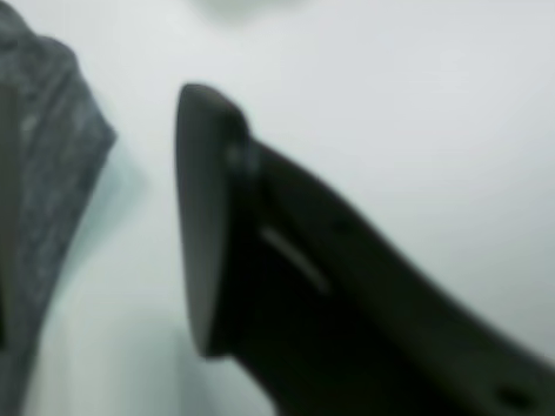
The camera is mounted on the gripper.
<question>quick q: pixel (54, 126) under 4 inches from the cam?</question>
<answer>No.</answer>
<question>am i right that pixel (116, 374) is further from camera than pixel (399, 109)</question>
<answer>No.</answer>
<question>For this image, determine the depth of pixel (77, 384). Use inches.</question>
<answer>6.0</answer>
